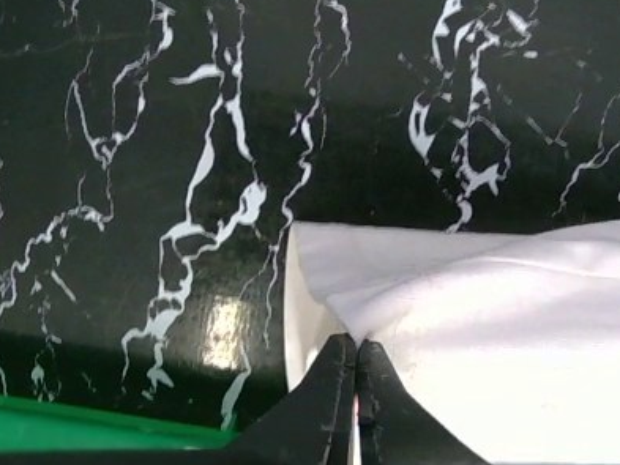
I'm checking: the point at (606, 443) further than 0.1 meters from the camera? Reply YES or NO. YES
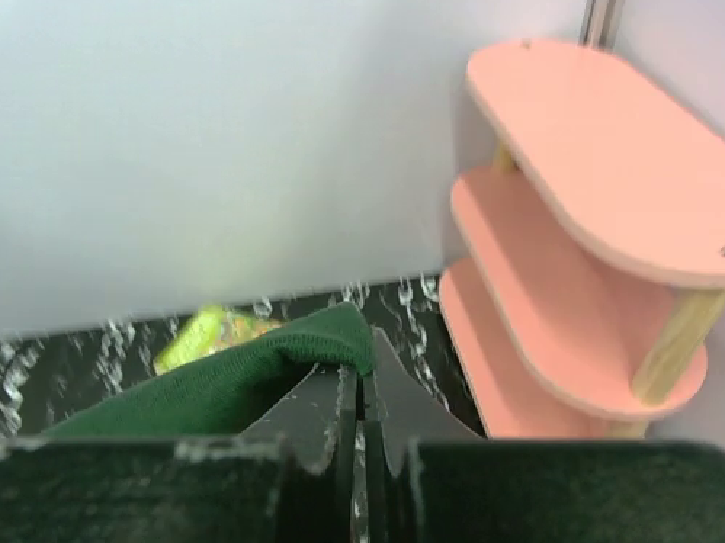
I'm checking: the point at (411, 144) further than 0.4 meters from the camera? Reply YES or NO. YES
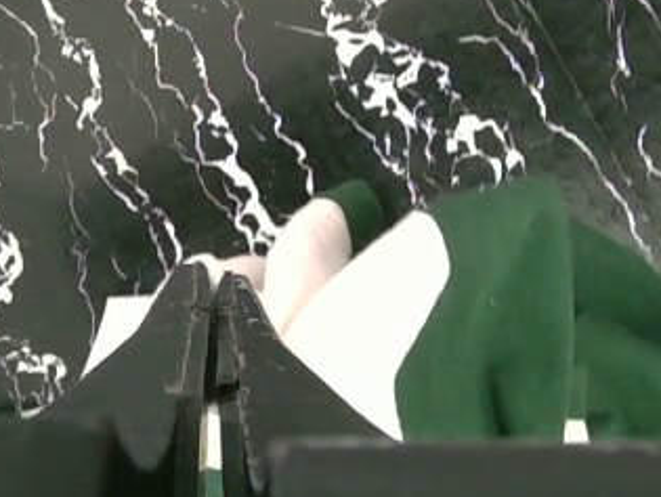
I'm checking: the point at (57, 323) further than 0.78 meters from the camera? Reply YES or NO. NO
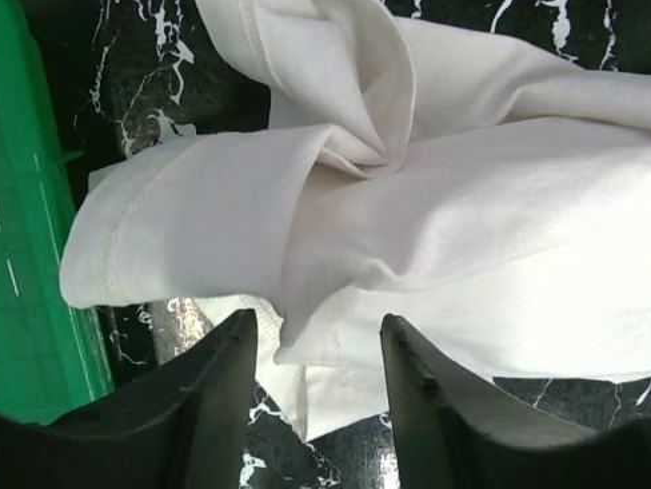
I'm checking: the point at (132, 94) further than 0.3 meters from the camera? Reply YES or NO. NO
